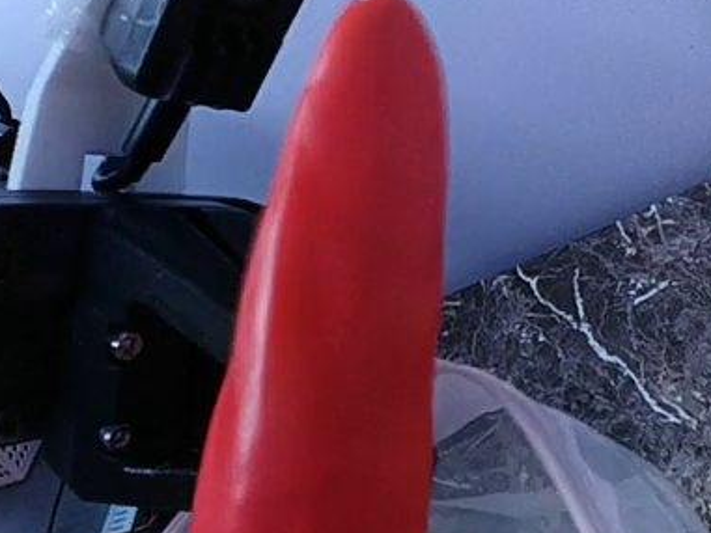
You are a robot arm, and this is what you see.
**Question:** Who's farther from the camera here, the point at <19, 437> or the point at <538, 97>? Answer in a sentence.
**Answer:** My answer is the point at <538, 97>.

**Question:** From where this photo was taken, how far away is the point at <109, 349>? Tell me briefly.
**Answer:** Estimated at 12.1 centimeters.

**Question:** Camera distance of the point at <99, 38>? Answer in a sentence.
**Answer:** I'd estimate 12.9 centimeters.

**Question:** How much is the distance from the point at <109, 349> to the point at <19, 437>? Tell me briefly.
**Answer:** Approximately 3.5 centimeters.

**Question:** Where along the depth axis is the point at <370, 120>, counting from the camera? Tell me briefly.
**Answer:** 7.5 centimeters, roughly.

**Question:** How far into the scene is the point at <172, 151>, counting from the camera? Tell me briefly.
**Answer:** Around 15.5 centimeters.

